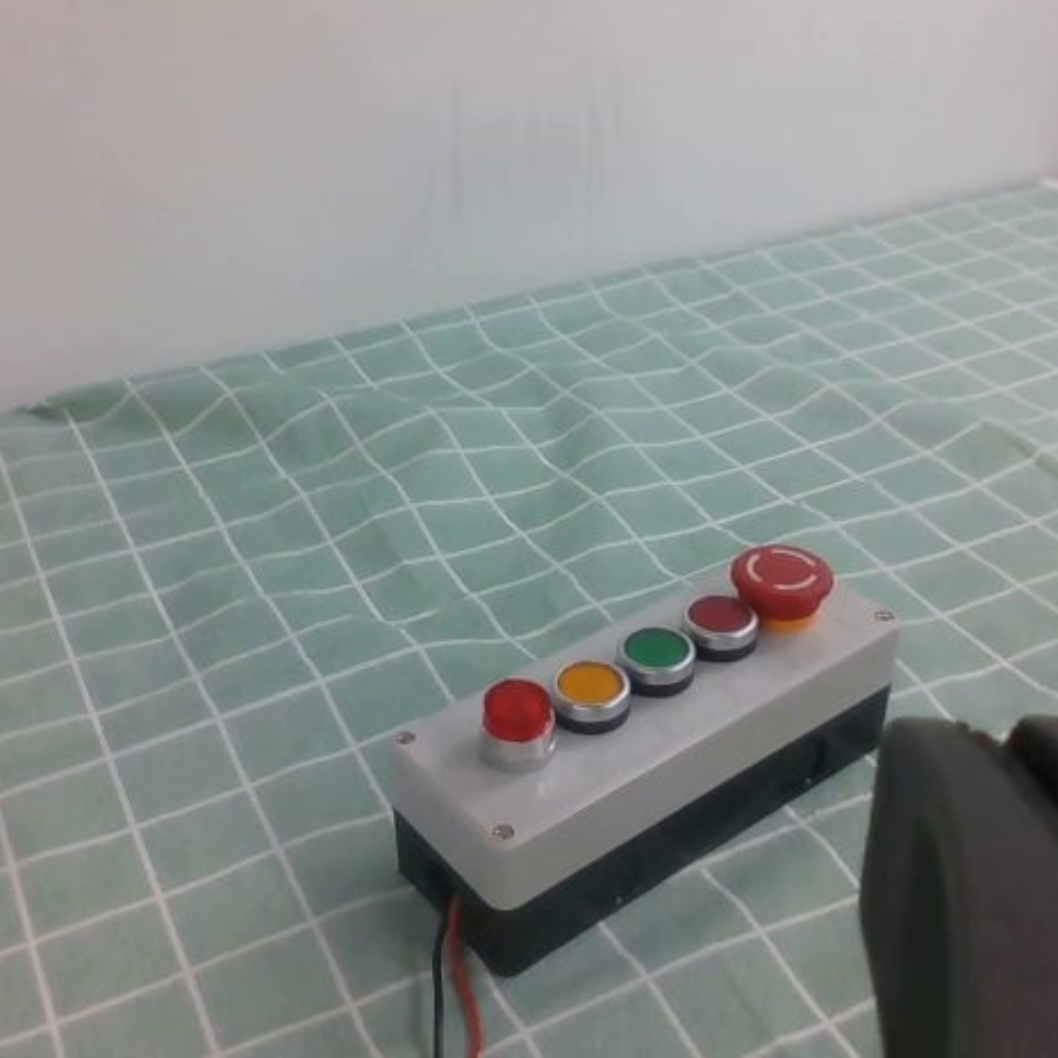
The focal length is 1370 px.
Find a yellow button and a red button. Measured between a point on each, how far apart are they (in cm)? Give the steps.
Yellow button: at (588, 683), depth ≈ 49.8 cm
Red button: at (786, 581), depth ≈ 53.5 cm
Gap across the image ≈ 8.8 cm
Depth gap = 53.5 - 49.8 = 3.7 cm
Straight-line distance = √(gap across the image² + depth gap²) = √(8.8² + 3.7²) = 9.5 cm
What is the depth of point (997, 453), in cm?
75.5
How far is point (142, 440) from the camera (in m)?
0.811
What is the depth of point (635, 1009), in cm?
47.4
